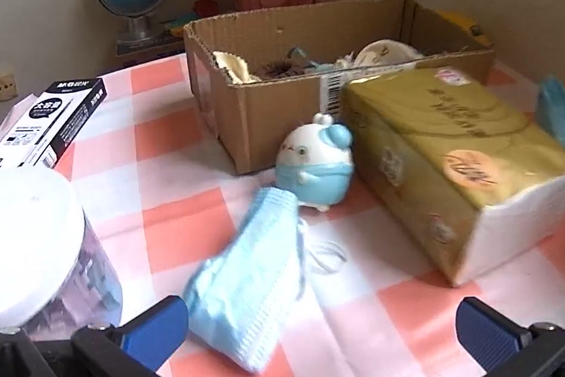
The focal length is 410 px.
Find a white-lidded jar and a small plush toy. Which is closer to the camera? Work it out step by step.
White-lidded jar: at (14, 256), depth: about 13.9 cm
Small plush toy: at (313, 168), depth: about 23.0 cm
Compare the depths: 13.9 < 23.0
Closer: white-lidded jar
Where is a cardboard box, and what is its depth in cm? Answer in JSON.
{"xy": [39, 138], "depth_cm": 28.4}
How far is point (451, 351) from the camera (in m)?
0.187
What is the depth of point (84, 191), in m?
0.269
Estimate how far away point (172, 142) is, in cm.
31.0
